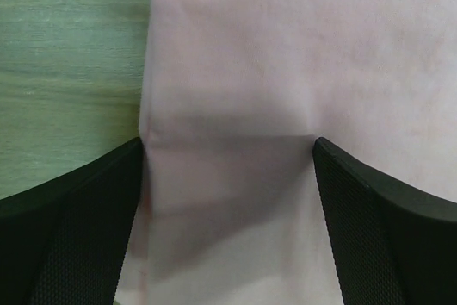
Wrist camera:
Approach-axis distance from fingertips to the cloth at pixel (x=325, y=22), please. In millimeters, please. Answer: 37
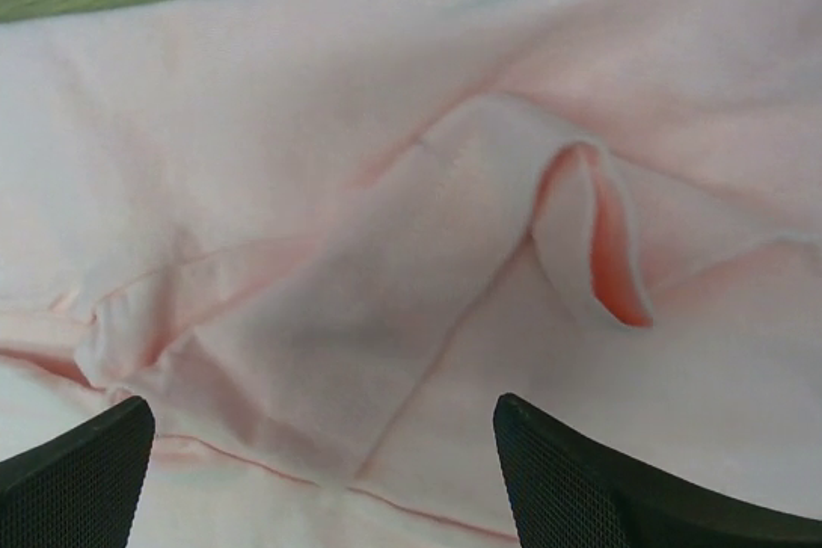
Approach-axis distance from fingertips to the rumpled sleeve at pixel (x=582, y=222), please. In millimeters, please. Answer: 40
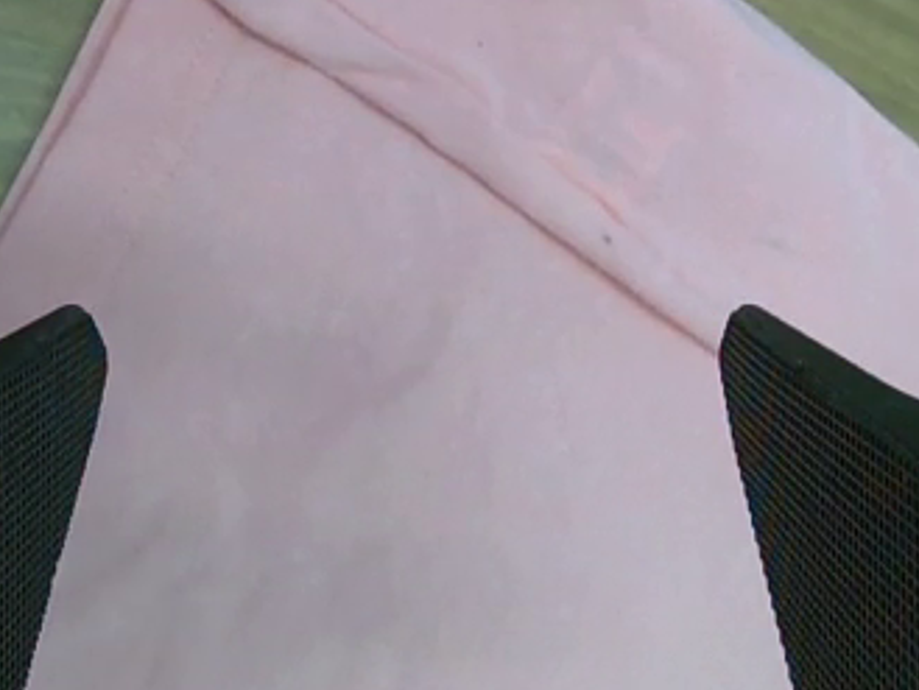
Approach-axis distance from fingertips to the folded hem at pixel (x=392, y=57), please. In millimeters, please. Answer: 106
